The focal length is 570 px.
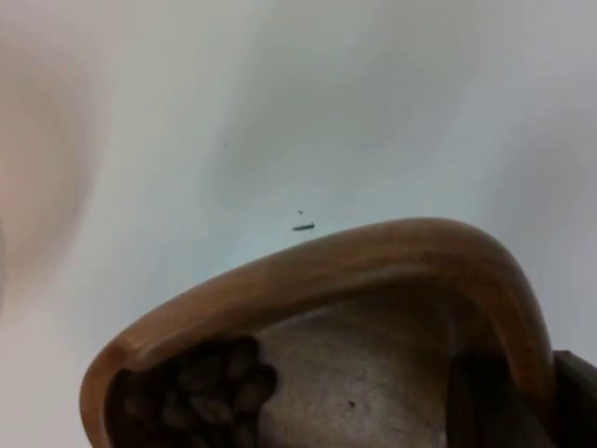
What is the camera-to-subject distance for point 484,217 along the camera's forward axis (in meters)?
0.274

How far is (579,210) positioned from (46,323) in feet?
0.875

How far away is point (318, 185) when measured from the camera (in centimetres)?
27.8

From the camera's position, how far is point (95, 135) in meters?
0.283

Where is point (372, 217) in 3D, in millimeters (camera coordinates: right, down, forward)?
(37, -11, 277)

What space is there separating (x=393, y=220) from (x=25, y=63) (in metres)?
0.197

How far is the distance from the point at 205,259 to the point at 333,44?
4.80 inches

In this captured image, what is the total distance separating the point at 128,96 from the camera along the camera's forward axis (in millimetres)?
281

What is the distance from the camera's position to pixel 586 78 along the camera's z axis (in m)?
0.269

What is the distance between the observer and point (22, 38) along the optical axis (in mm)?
282

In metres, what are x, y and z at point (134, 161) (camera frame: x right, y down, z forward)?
(-0.081, -0.039, 0.282)

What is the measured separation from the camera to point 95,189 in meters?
0.284

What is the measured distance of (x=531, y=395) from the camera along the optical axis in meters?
0.106

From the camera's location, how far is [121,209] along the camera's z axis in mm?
284

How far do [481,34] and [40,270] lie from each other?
0.244 metres

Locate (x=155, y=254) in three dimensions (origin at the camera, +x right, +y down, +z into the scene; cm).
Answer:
(-7.1, 0.7, 28.4)

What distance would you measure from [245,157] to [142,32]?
79 mm

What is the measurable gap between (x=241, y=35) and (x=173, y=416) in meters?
0.205
